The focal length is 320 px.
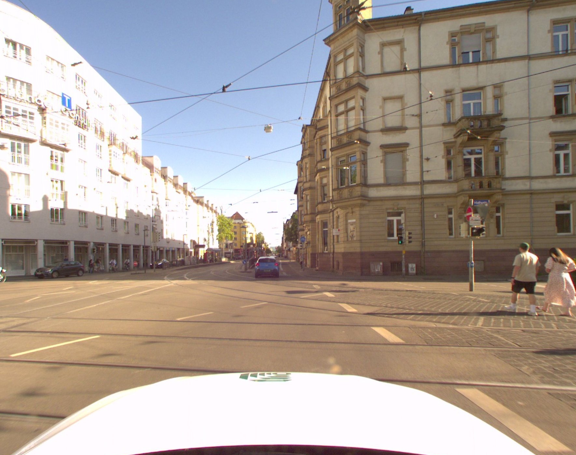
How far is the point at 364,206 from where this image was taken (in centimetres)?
2330

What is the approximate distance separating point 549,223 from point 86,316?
87.3 ft

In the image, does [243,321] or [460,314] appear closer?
[243,321]

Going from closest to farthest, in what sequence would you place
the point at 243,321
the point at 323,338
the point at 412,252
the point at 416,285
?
the point at 323,338 < the point at 243,321 < the point at 416,285 < the point at 412,252

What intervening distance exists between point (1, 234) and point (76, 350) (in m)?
28.5

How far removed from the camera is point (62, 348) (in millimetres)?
5641

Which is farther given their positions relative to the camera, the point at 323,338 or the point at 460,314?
the point at 460,314

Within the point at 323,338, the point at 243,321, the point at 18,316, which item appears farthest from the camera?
the point at 18,316

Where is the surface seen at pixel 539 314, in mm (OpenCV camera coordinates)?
(6387, 2238, 8516)

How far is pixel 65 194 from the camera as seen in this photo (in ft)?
98.6

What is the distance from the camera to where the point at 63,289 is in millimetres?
15632

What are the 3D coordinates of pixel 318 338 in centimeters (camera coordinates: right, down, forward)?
(61, 227, 643)

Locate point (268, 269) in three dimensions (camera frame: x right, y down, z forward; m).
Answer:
(-1.38, 2.83, 21.21)

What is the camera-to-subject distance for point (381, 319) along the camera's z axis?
819cm

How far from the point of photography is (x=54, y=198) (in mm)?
28958

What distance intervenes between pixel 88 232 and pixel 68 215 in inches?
130

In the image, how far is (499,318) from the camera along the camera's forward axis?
27.1 feet

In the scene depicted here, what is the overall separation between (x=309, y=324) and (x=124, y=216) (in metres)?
41.1

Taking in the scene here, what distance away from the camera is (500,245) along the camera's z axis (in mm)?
22197

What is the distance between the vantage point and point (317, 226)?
32.0 meters

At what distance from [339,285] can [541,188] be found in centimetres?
1602

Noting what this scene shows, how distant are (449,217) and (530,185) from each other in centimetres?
644
